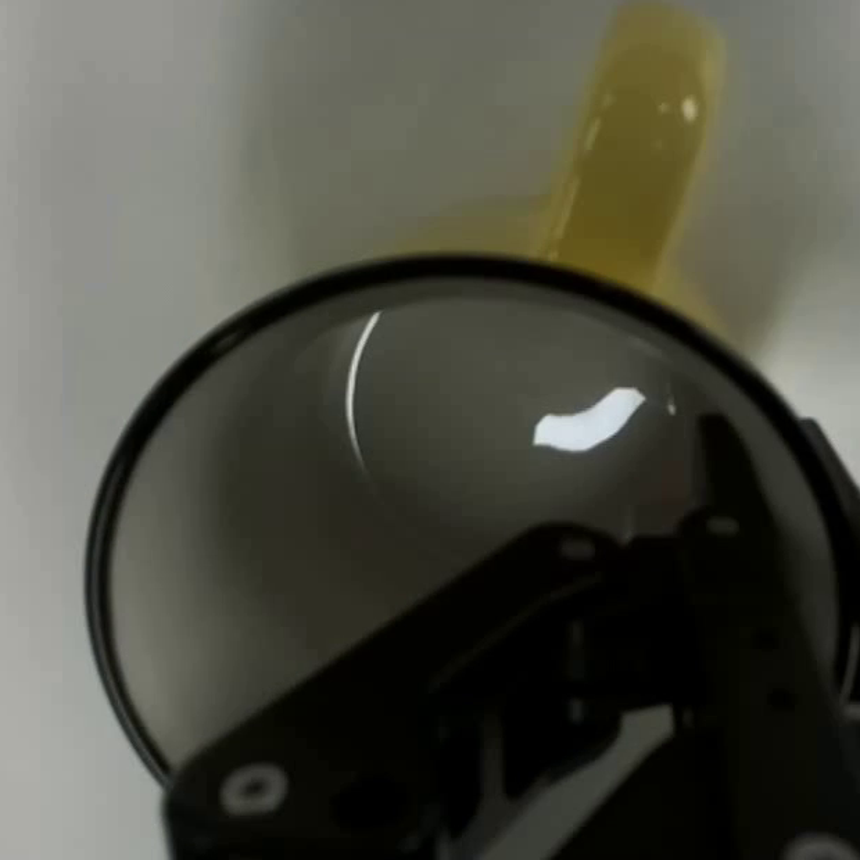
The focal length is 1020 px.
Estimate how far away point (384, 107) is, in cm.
17.6
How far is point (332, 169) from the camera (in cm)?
18.0
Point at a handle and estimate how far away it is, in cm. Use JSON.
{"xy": [642, 132], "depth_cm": 17.3}
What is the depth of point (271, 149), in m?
0.179
